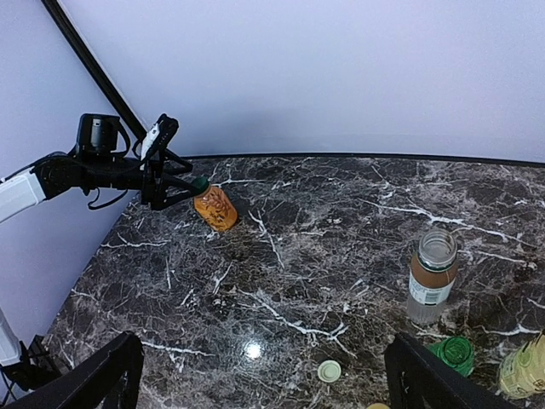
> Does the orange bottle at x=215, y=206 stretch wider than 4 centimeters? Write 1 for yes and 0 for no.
1
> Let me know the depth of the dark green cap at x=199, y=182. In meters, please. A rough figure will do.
0.54 meters, roughly.
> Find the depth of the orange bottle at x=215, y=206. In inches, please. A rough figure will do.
Roughly 22 inches from the viewpoint.
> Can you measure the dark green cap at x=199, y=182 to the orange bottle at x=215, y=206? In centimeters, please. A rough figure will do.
It comes to 5 centimeters.
